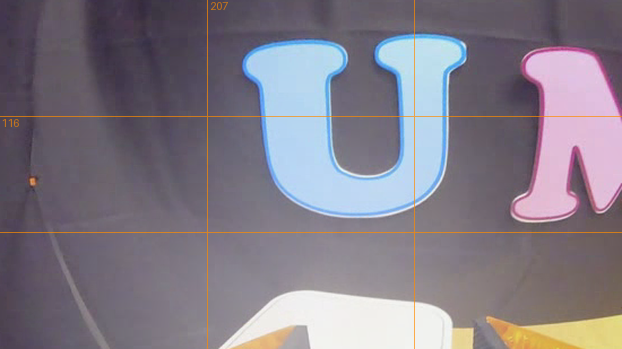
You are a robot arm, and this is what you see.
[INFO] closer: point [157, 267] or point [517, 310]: point [517, 310]
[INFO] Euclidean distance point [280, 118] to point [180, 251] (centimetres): 40.0
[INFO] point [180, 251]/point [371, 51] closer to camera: point [371, 51]
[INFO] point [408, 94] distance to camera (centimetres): 50.3
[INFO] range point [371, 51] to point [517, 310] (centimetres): 63.4
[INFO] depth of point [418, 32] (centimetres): 47.2
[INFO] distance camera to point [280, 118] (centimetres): 57.2
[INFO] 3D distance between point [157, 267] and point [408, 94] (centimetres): 64.0
